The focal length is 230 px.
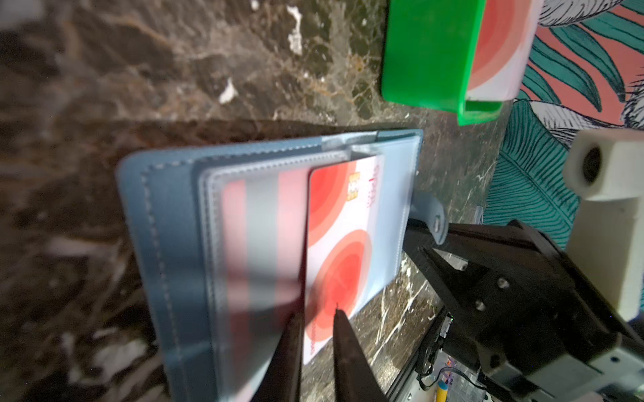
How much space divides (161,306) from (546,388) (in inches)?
6.87

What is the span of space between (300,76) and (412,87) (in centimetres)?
5.3

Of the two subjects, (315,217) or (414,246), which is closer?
(315,217)

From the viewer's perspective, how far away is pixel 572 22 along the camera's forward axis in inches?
17.39

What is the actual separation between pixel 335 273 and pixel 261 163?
0.064m

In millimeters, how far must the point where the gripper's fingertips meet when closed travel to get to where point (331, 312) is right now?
16

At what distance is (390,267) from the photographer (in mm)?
153

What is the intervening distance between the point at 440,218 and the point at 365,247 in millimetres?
50

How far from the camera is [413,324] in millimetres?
284

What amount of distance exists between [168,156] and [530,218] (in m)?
0.719

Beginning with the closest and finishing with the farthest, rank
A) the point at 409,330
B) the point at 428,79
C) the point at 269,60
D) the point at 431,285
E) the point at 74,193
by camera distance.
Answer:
the point at 74,193 < the point at 269,60 < the point at 428,79 < the point at 431,285 < the point at 409,330

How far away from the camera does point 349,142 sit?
99mm

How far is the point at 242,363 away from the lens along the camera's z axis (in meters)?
0.079

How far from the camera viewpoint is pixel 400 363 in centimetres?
28.1

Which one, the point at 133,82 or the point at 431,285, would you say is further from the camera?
the point at 431,285

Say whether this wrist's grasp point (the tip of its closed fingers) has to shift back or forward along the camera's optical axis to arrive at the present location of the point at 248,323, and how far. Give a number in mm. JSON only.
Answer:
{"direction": "back", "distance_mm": 20}

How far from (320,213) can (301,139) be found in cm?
2.8

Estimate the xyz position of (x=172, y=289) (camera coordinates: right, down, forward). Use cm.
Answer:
(-3.7, 2.3, 5.9)

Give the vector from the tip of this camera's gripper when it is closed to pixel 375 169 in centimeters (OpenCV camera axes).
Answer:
(2.9, -6.2, 1.4)

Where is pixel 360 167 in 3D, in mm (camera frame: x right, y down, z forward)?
(20, -11, 100)

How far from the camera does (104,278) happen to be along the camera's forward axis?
0.051 metres

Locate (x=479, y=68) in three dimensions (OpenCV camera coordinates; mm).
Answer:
(73, -53, 100)

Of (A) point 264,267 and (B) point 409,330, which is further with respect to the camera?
(B) point 409,330

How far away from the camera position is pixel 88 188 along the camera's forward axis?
0.046 m

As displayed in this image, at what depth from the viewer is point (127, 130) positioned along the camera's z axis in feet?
0.159

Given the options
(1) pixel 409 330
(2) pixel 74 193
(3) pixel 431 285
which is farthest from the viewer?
(1) pixel 409 330

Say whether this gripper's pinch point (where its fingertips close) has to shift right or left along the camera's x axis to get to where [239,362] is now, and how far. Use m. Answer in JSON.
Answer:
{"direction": "left", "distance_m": 0.026}
